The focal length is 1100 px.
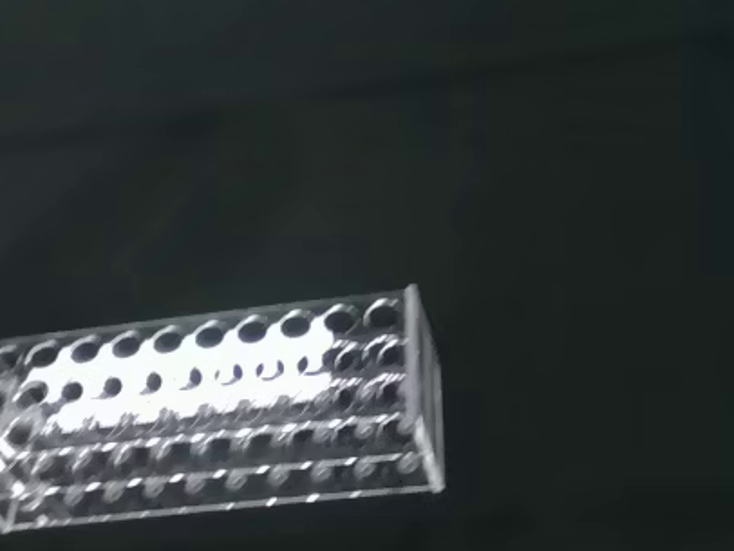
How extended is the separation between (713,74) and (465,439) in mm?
325

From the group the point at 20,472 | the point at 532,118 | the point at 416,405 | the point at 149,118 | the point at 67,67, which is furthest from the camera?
the point at 67,67

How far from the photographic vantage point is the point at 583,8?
82.9cm

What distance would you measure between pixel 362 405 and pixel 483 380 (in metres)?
0.084

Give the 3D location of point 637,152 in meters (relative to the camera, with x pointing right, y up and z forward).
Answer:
(0.174, 0.080, 0.716)

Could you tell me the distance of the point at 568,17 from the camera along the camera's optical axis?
2.710 ft

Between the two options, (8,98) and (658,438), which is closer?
(658,438)

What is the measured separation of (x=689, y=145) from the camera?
0.711 m

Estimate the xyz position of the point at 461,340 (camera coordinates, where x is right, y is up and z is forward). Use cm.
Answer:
(5.5, -3.8, 64.3)

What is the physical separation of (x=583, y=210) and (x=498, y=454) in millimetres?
183

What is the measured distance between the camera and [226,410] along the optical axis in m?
0.594

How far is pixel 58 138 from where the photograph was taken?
0.858 m

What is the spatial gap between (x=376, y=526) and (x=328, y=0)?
19.28 inches

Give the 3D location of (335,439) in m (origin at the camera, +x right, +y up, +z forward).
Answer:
(-0.017, -0.087, 0.584)

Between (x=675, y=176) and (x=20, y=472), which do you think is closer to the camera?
(x=20, y=472)

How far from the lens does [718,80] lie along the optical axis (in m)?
0.746

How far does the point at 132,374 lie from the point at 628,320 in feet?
0.909

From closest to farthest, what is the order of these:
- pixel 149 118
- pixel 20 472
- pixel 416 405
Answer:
pixel 416 405 → pixel 20 472 → pixel 149 118

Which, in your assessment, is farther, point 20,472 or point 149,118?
point 149,118

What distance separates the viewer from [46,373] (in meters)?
0.602

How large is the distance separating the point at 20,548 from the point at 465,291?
293mm

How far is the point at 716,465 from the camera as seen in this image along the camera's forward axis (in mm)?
559

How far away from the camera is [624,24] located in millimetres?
806
